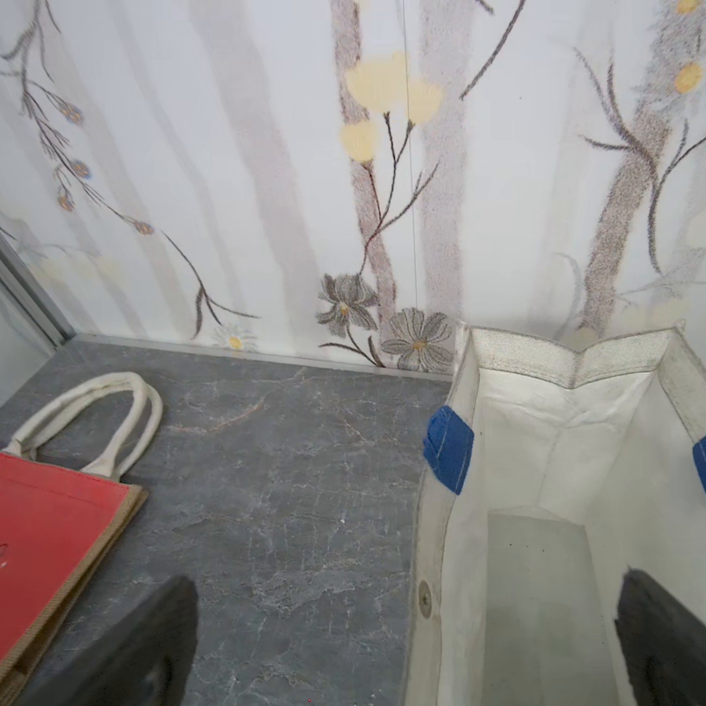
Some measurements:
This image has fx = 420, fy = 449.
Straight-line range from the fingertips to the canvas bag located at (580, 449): 26 centimetres.
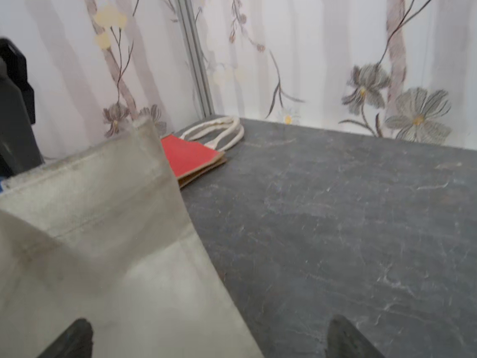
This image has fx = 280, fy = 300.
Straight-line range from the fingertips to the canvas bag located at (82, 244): 6 centimetres.
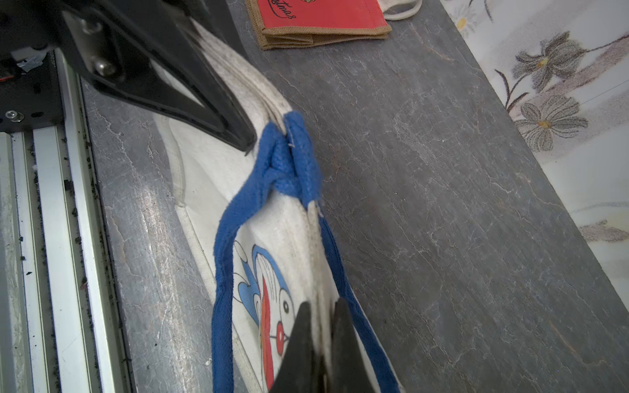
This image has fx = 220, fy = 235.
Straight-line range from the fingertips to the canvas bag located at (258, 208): 5 centimetres.
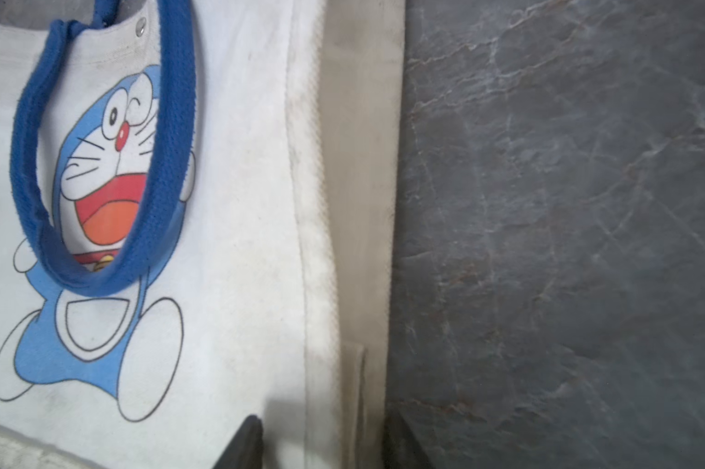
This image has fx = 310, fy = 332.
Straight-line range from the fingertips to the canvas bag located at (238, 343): 4 centimetres.
